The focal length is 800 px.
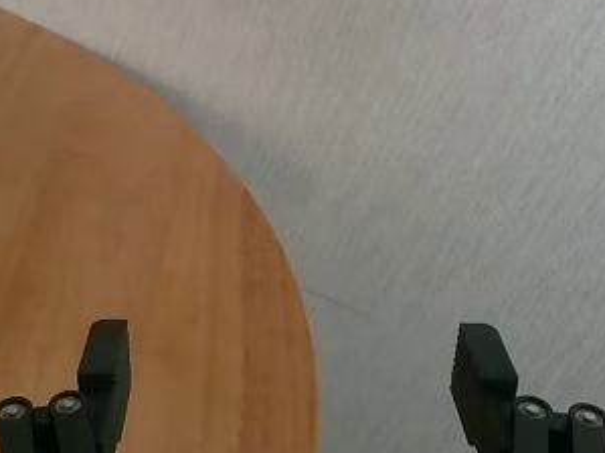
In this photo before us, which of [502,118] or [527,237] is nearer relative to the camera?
[502,118]

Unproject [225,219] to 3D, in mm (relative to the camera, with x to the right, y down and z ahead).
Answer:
(-44, -5, 459)

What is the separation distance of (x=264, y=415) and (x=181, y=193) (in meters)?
0.158

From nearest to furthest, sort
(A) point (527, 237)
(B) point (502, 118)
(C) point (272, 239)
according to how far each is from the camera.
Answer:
(C) point (272, 239), (B) point (502, 118), (A) point (527, 237)

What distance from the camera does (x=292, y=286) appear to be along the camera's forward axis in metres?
0.432

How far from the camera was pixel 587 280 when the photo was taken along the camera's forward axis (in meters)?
0.589

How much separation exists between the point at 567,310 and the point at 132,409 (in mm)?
380

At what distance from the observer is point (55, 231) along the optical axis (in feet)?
1.294

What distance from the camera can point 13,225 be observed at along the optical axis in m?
0.385

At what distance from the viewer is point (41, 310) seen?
13.76 inches

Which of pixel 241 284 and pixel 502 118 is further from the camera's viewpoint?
pixel 502 118

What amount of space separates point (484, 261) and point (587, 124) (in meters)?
0.125

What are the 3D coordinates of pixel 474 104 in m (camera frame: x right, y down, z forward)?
(0.115, -0.083, 0.540)

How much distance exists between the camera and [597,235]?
22.46 inches

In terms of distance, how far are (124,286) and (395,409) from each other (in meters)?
0.357

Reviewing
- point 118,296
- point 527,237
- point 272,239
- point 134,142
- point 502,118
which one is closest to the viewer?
point 118,296

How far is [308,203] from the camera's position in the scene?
0.601 meters

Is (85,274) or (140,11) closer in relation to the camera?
(85,274)

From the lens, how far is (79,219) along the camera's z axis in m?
0.409

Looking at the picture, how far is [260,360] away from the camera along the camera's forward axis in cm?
37.7

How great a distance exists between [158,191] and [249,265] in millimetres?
72

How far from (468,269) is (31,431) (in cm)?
49.5

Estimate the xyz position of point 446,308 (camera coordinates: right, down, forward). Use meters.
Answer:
(0.107, 0.060, 0.622)
